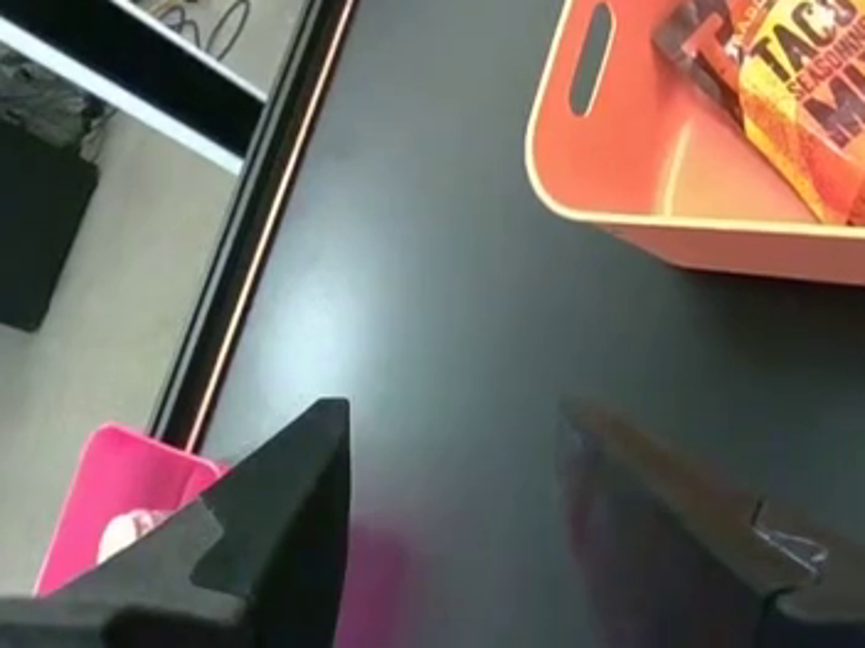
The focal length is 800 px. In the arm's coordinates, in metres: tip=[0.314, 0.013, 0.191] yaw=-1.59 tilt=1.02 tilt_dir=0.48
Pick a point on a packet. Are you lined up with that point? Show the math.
Packet: at (831, 38)
Where the gripper would land, going straight down: (810, 592)
Offset right in the image ~ 0.057 m
Offset up in the image ~ 0.167 m
Image right, in the arm's axes = (cos(yaw), sin(yaw)) = (cos(-1.59), sin(-1.59)) = (-0.019, -1.000)
Image up, in the arm's axes = (-sin(yaw), cos(yaw)) = (1.000, -0.019)
Move = offset right * image right + offset up * image up = 0.057 * (-0.019, -1.000) + 0.167 * (1.000, -0.019) = (0.166, -0.060) m
Goal = tip + move = (0.314, 0.013) + (0.166, -0.060) = (0.480, -0.047) m
Distance to move = sqrt(0.166**2 + (-0.060)**2) = 0.177 m
Lined up (within 0.02 m)? 0.177 >= 0.02, so no
